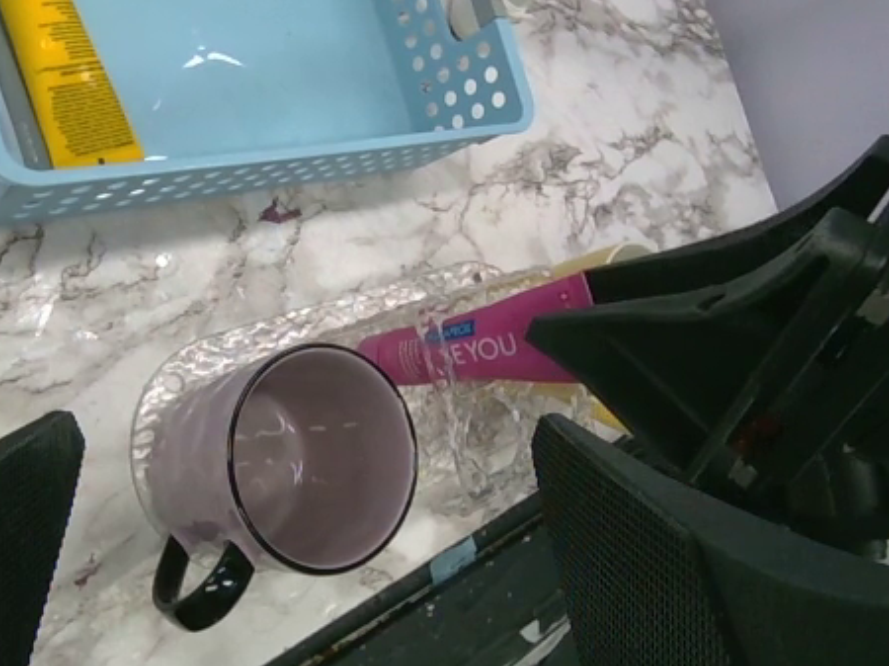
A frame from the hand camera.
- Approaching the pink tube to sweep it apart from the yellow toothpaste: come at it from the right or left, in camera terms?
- left
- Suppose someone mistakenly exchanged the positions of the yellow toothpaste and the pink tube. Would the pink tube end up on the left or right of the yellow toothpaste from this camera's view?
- left
